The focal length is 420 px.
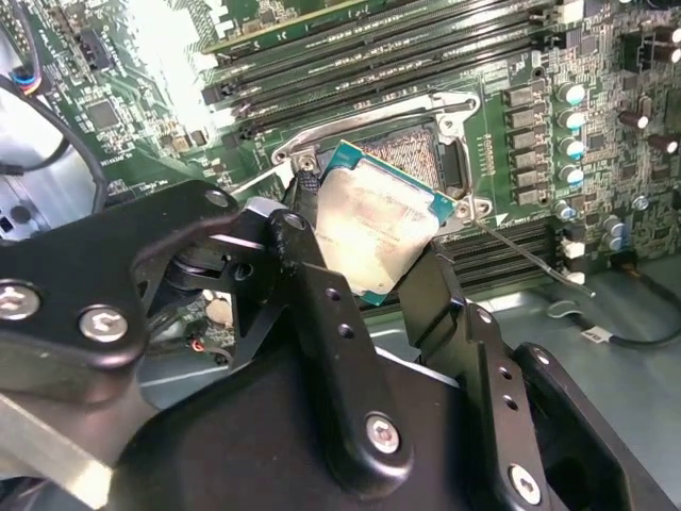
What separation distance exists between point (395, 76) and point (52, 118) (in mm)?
158

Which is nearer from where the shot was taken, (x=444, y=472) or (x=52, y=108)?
(x=444, y=472)

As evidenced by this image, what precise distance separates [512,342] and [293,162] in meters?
0.153

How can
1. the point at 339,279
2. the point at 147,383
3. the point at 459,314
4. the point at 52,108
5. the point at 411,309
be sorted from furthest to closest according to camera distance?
the point at 147,383, the point at 52,108, the point at 411,309, the point at 459,314, the point at 339,279

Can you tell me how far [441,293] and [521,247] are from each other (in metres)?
0.127

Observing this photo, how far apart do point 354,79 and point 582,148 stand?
113mm

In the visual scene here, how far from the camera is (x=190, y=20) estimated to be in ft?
0.588

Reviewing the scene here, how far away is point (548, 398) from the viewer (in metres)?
0.101

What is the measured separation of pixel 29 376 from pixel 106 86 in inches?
7.10

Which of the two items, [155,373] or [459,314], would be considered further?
[155,373]

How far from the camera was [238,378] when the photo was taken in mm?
68

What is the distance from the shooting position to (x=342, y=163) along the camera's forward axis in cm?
13.4

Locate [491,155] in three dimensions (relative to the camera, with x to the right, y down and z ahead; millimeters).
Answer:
(76, -49, 210)

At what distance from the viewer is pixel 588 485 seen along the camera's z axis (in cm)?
8.5

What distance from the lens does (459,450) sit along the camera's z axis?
75 mm

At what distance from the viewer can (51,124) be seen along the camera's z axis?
0.635 feet

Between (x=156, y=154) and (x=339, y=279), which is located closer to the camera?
(x=339, y=279)

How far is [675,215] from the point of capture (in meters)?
0.228

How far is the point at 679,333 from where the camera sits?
0.199 m

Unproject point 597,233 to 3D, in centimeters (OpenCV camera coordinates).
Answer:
(14.5, -1.1, 23.4)

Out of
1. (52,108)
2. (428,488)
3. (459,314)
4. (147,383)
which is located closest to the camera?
(428,488)

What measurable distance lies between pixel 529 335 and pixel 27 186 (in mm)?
290

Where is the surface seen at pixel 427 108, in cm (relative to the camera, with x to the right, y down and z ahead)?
(4.1, -6.8, 19.7)
